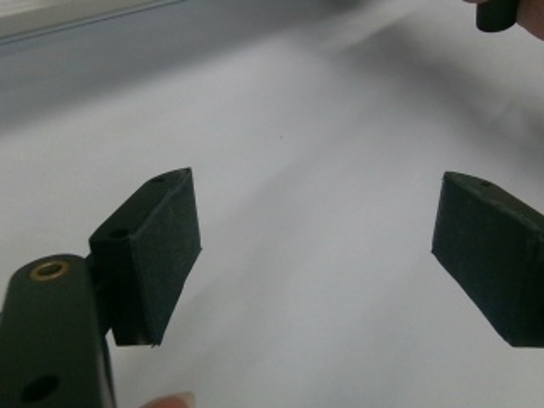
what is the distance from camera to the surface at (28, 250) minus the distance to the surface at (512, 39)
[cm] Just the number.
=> -19.2
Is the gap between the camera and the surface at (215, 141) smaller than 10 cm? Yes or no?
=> no
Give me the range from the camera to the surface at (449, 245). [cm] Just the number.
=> 10.1
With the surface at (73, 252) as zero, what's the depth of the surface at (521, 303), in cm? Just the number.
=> -6.9
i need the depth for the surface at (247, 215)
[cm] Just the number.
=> 17.2
